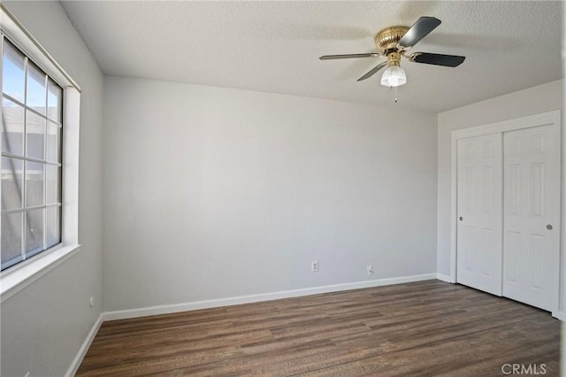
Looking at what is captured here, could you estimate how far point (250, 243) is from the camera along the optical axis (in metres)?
3.33

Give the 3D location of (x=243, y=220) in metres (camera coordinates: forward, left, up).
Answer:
(3.30, 0.47, -0.38)

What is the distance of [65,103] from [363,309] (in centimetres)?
341

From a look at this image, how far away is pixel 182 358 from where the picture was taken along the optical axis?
2209mm

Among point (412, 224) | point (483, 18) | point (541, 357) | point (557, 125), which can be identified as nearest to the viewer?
point (483, 18)

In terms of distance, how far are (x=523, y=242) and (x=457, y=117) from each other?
184 centimetres

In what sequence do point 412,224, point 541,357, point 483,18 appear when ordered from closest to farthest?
point 483,18 → point 541,357 → point 412,224

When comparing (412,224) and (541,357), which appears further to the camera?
(412,224)

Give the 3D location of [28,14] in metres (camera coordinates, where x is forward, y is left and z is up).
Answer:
(1.38, 1.26, 0.86)

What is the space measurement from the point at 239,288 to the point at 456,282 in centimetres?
314

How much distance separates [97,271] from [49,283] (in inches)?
45.6

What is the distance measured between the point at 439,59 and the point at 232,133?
2.16 meters

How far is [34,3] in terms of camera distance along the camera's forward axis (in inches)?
56.5

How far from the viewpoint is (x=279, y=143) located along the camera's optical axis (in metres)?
3.46

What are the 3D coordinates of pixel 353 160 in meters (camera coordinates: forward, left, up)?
(3.81, -0.97, 0.38)

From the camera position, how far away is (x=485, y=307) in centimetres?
321

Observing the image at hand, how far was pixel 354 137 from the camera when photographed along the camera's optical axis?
3.82 meters

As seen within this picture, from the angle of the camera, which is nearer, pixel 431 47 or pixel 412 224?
pixel 431 47

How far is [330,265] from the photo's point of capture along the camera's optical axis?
12.1 feet

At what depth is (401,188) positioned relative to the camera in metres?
4.06

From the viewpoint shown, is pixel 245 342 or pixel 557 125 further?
pixel 557 125

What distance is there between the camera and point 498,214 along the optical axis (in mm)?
3557

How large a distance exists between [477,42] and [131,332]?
392 cm
